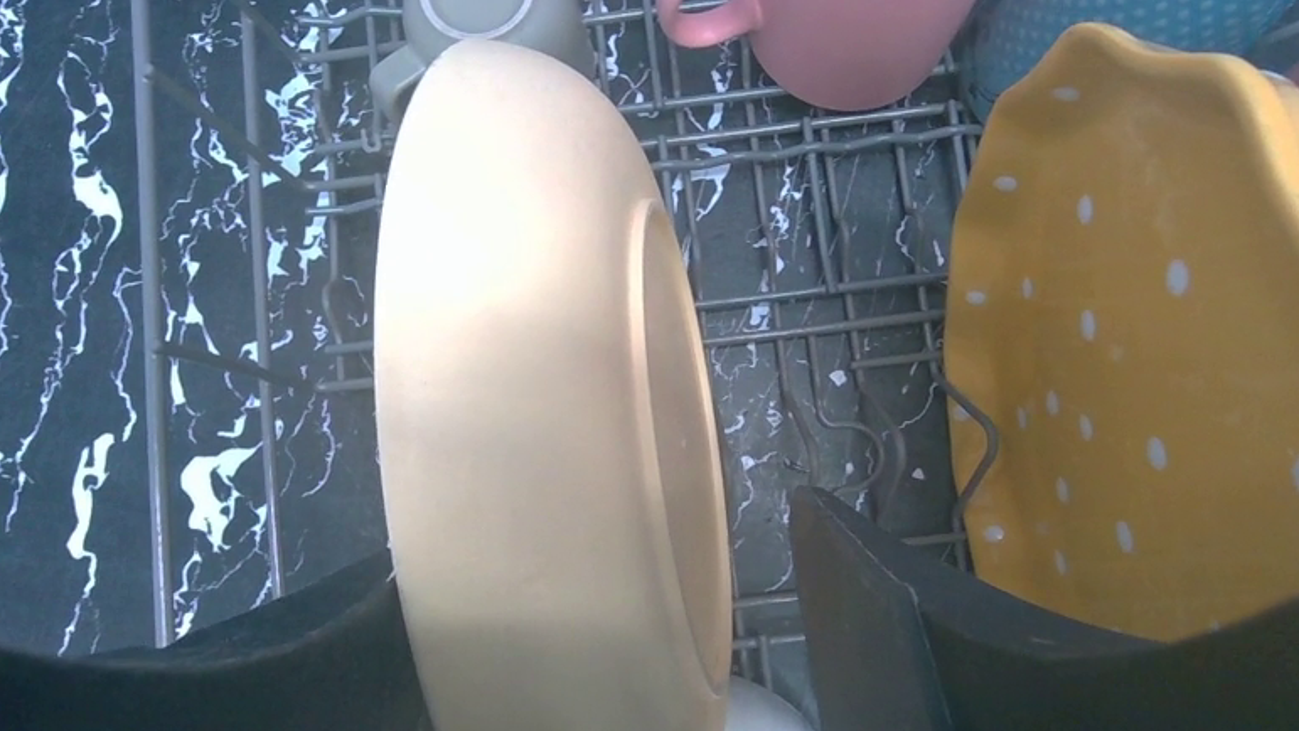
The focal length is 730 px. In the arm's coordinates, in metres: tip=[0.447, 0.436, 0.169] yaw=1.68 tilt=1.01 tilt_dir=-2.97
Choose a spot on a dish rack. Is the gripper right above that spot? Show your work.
Dish rack: pixel (811, 194)
Going straight down, the gripper lands at: (647, 501)
Error right in the picture ≈ 0.055 m
Error up in the picture ≈ 0.124 m
Picture right, in the arm's axes = (cos(yaw), sin(yaw)) = (cos(1.68), sin(1.68)) = (-0.109, 0.994)
Picture up, in the arm's axes = (-sin(yaw), cos(yaw)) = (-0.994, -0.109)
Move = error right * picture right + error up * picture up = 0.055 * (-0.109, 0.994) + 0.124 * (-0.994, -0.109) = (-0.129, 0.041) m
Goal = tip + move = (0.447, 0.436) + (-0.129, 0.041) = (0.318, 0.477) m
Length of the move = sqrt((-0.129)^2 + 0.041^2) = 0.135 m
Lined up (within 0.02 m)? 0.135 >= 0.02, so no
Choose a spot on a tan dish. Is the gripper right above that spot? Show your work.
Tan dish: pixel (553, 492)
Going straight down, the gripper lands at: (647, 501)
Error right in the picture ≈ -0.007 m
Error up in the picture ≈ 0.001 m
Picture right, in the arm's axes = (cos(yaw), sin(yaw)) = (cos(1.68), sin(1.68)) = (-0.109, 0.994)
Picture up, in the arm's axes = (-sin(yaw), cos(yaw)) = (-0.994, -0.109)
Move = error right * picture right + error up * picture up = -0.007 * (-0.109, 0.994) + 0.001 * (-0.994, -0.109) = (0.000, -0.007) m
Goal = tip + move = (0.447, 0.436) + (0.000, -0.007) = (0.447, 0.429) m
Length of the move = sqrt(0.000^2 + (-0.007)^2) = 0.007 m
Lined up (within 0.02 m)? 0.007 < 0.02, so yes
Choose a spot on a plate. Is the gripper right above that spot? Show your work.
Plate: pixel (1158, 334)
Going straight down, the gripper lands at: (647, 501)
Error right in the picture ≈ 0.112 m
Error up in the picture ≈ 0.035 m
Picture right, in the arm's axes = (cos(yaw), sin(yaw)) = (cos(1.68), sin(1.68)) = (-0.109, 0.994)
Picture up, in the arm's axes = (-sin(yaw), cos(yaw)) = (-0.994, -0.109)
Move = error right * picture right + error up * picture up = 0.112 * (-0.109, 0.994) + 0.035 * (-0.994, -0.109) = (-0.047, 0.108) m
Goal = tip + move = (0.447, 0.436) + (-0.047, 0.108) = (0.400, 0.544) m
Length of the move = sqrt((-0.047)^2 + 0.108^2) = 0.118 m
Lined up (within 0.02 m)? 0.118 >= 0.02, so no
